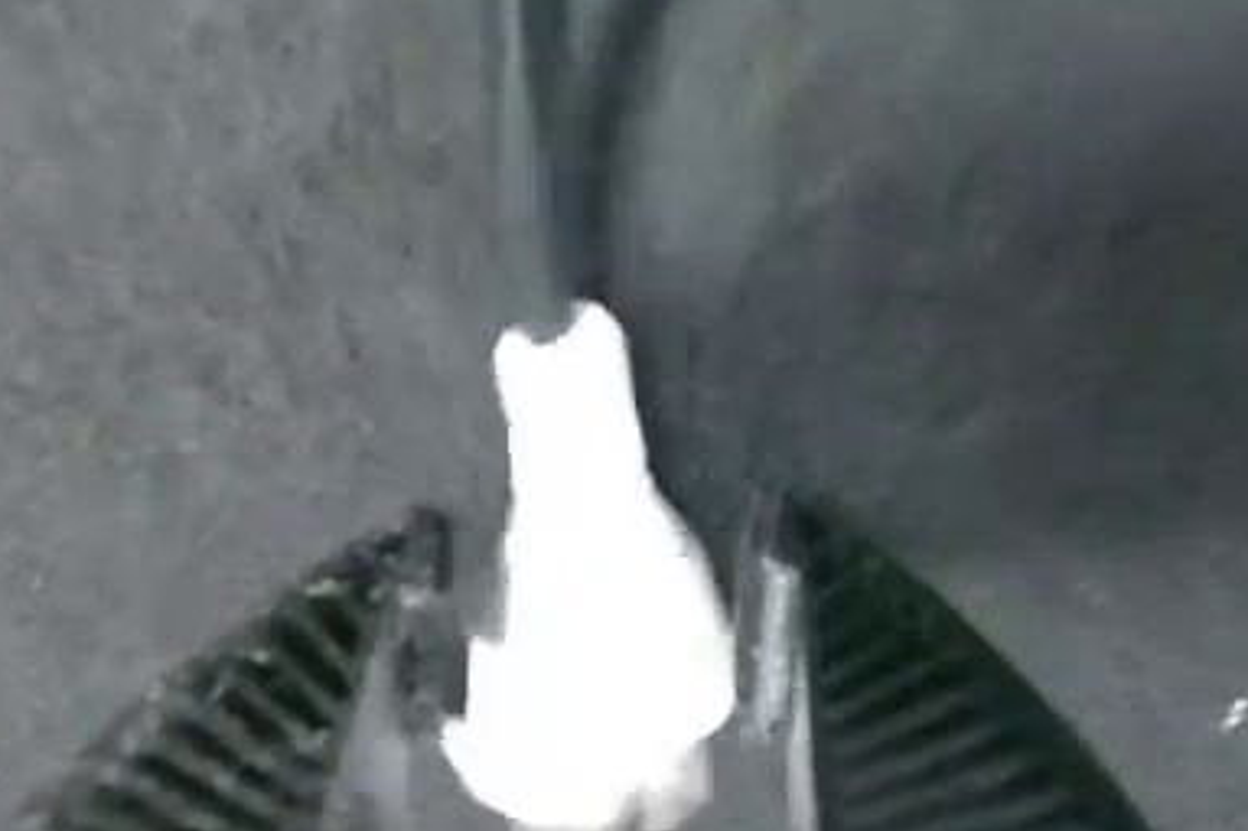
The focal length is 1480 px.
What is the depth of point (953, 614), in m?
0.108
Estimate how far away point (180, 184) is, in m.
0.108
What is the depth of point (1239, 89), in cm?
9.5
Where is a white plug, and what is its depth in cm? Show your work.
Location: (601, 685)
Endpoints: (499, 587), (725, 616)
Size in pixels = √((725 - 499)² + (616 - 587)²) = 228 px
Real size ≈ 1.8 cm
Distance from the camera = focal length · real size / size in pixels = 1480 · 1.8 / 228 = 11.7 cm
